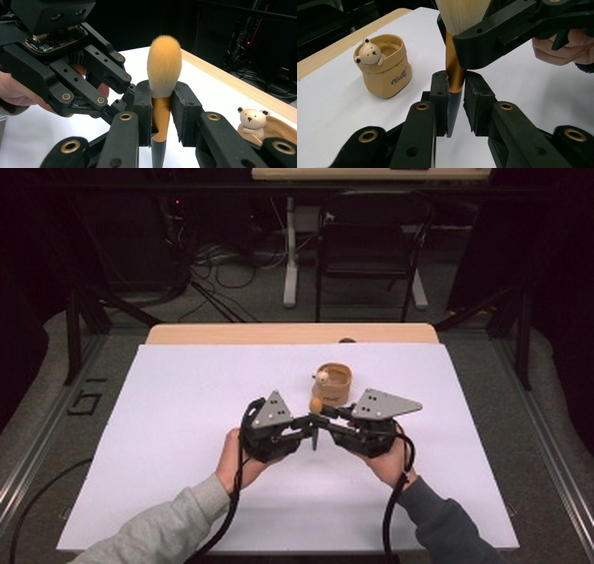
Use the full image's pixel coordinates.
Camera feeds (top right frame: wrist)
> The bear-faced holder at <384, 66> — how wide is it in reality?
7.2 cm.
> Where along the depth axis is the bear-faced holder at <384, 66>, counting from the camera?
21.7 cm.
